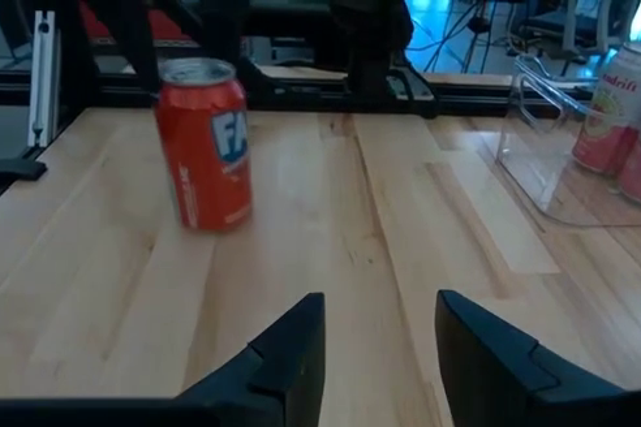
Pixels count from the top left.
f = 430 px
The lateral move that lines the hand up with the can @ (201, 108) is 9.7 cm to the left.
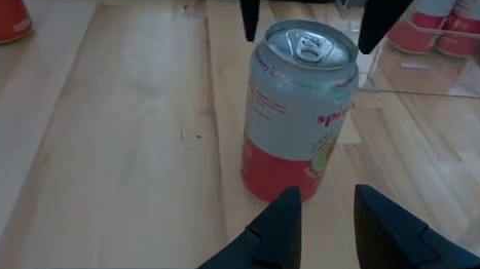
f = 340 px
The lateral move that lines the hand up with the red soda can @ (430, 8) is 15.8 cm to the right.
